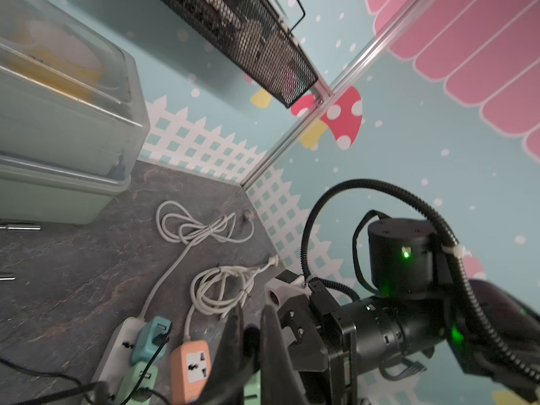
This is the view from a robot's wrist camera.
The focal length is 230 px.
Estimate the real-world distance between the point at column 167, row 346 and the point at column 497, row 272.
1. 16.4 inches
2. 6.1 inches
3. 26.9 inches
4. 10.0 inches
3
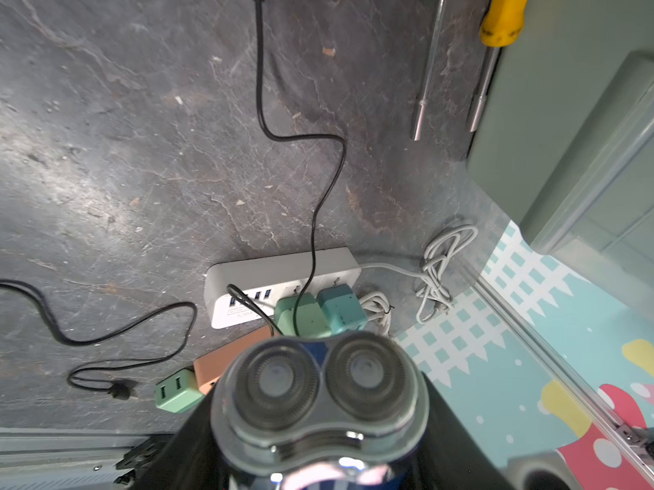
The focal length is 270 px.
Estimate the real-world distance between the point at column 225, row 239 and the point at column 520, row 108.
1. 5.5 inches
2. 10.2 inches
2
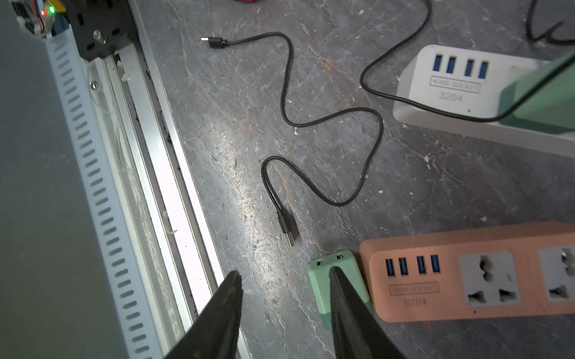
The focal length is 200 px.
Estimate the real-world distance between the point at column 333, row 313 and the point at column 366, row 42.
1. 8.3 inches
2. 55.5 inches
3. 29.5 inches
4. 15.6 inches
1
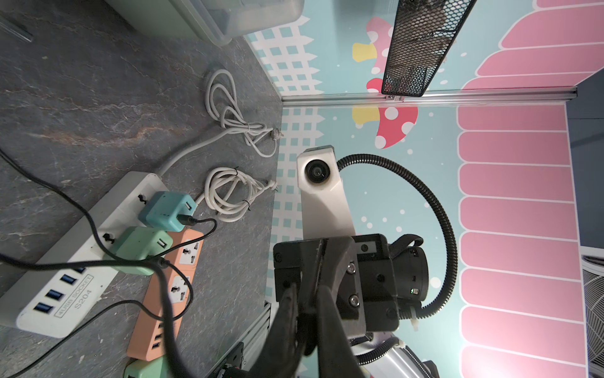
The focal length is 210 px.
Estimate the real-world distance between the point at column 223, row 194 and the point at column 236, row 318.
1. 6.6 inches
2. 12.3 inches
2
